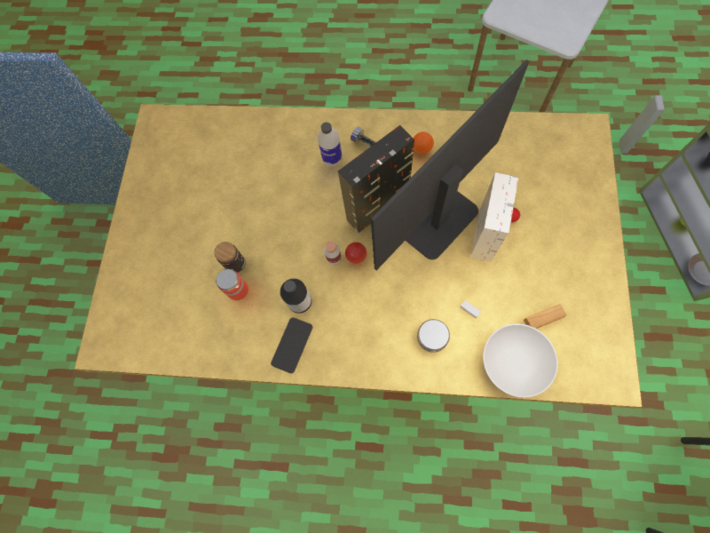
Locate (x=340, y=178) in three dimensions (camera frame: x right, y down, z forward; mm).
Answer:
(-36, -215, 1192)

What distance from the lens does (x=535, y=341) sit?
126.6cm

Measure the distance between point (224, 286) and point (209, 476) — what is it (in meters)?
1.120

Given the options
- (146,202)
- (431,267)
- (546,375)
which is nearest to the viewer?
(546,375)

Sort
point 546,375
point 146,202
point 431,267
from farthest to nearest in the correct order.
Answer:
point 146,202
point 431,267
point 546,375

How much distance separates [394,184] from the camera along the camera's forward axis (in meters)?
1.317

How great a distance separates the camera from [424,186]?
3.593 feet

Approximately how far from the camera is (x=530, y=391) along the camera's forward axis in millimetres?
1219

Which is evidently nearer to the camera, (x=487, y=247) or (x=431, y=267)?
(x=487, y=247)

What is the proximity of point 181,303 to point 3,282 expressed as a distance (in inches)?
60.60

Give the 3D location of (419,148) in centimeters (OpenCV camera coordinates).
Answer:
(19.3, -35.2, 145.2)

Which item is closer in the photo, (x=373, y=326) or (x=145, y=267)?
(x=373, y=326)

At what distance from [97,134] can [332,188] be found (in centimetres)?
100.6

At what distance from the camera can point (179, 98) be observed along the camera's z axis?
8.643 feet

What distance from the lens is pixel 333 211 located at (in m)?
1.449

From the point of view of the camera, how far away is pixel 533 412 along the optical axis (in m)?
2.007

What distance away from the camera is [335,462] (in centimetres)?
199.2

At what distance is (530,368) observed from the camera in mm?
1265

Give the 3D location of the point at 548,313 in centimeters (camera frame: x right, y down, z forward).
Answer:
(51.1, 12.3, 128.2)

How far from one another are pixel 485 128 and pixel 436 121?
0.387 m

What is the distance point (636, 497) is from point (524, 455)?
44.0 cm

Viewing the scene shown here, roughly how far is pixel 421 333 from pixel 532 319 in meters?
0.295
